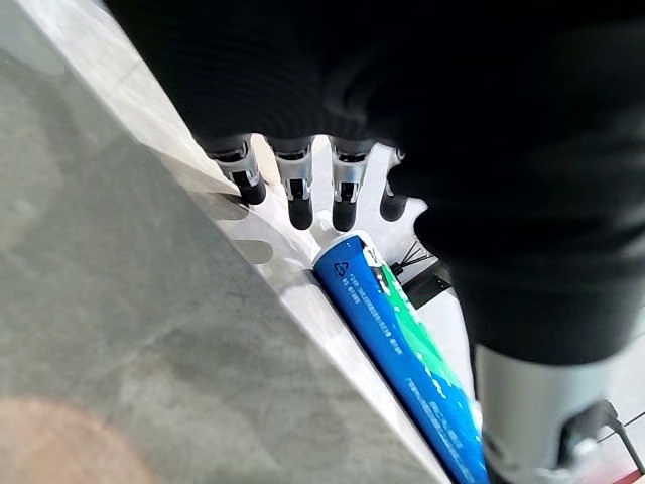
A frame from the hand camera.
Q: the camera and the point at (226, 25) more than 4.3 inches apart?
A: No.
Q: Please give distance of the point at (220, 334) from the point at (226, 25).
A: 3.2 inches.
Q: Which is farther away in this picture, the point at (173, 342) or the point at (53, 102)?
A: The point at (173, 342).
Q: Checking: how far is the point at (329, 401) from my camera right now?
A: 4.2 inches.
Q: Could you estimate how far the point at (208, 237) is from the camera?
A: 3.7 inches.
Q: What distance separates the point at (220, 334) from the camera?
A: 4.0 inches.
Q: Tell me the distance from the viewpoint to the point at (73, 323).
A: 3.9 inches.
